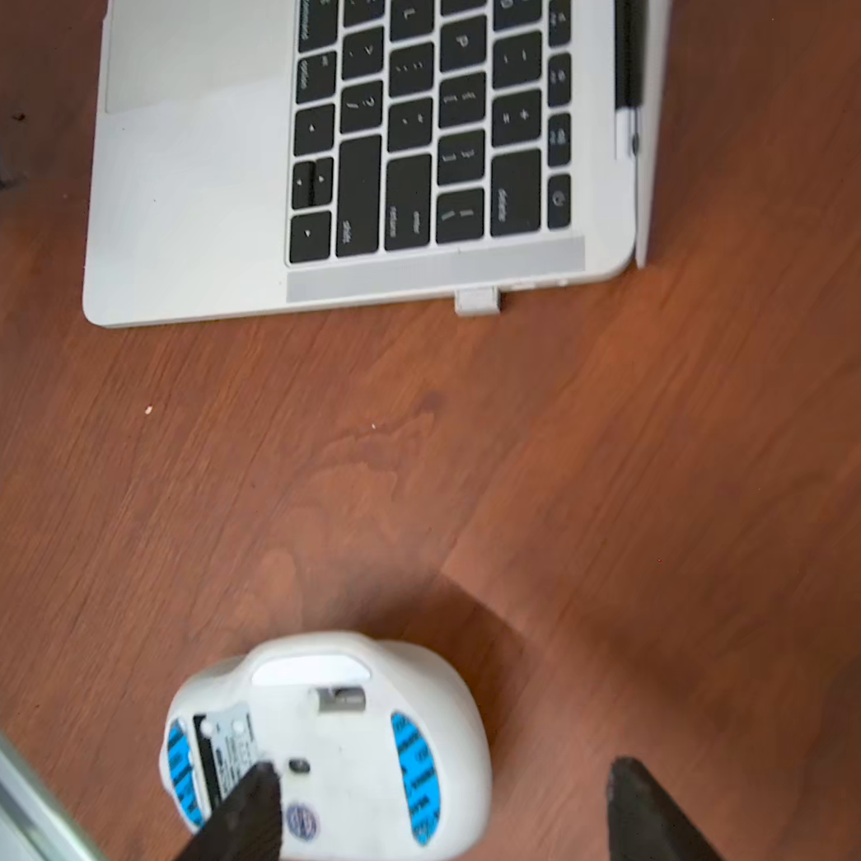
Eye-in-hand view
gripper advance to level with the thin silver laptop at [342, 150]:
17.0 centimetres
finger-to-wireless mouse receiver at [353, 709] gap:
7.2 centimetres
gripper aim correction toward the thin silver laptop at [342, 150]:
left: 4.3 centimetres, then up: 9.8 centimetres
